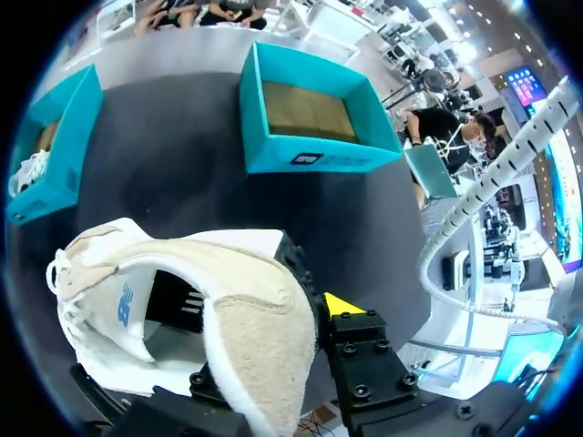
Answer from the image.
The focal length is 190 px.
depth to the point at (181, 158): 12.3 in
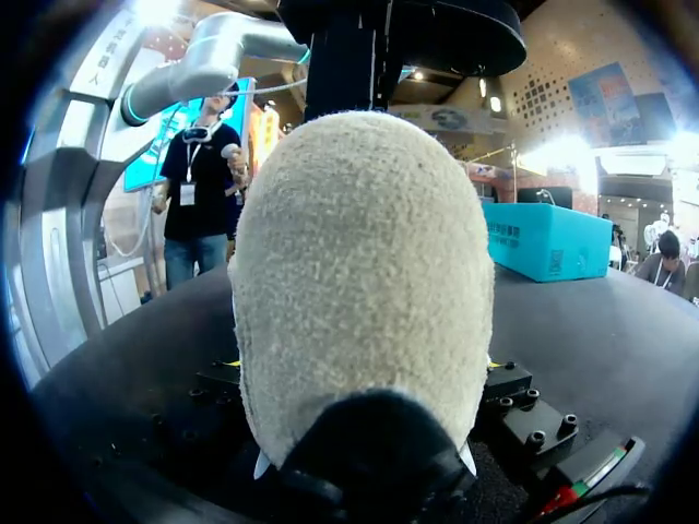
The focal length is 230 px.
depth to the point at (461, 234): 1.9 in
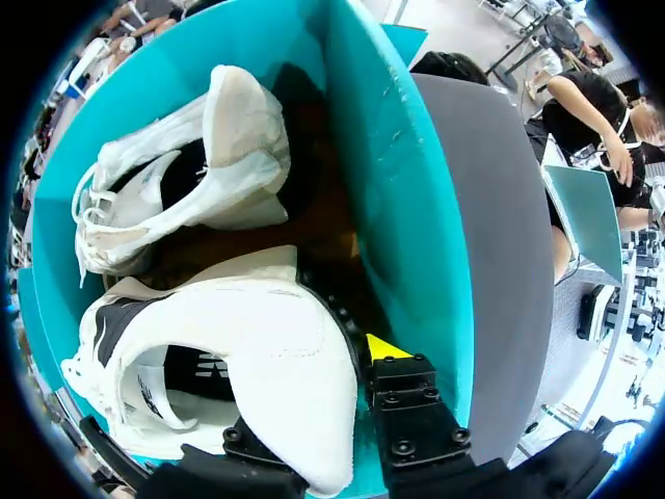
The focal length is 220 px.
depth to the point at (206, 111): 2.3 in
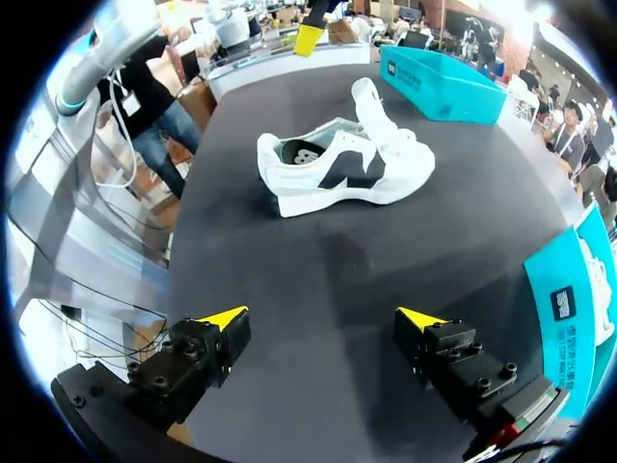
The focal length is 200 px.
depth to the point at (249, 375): 8.6 in
